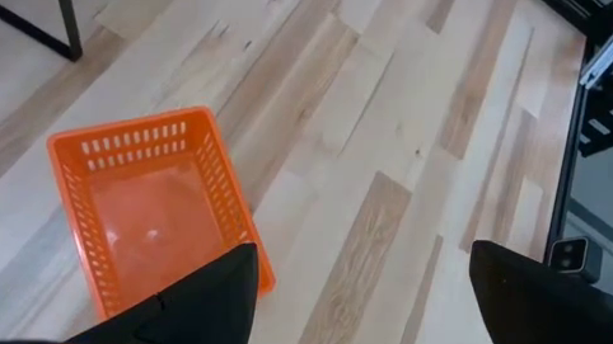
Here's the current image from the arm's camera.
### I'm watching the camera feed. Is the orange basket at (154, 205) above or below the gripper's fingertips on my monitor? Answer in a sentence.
In the image, the orange basket at (154, 205) is above the gripper's fingertips.

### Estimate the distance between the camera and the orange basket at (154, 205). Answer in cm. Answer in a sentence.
The image puts the orange basket at (154, 205) at a depth of 34.8 cm.

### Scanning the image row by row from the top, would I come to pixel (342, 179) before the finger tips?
Yes.

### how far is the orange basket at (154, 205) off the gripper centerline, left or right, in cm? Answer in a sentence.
Measured left/right from the fingertips, the orange basket at (154, 205) sits 15.7 cm left.

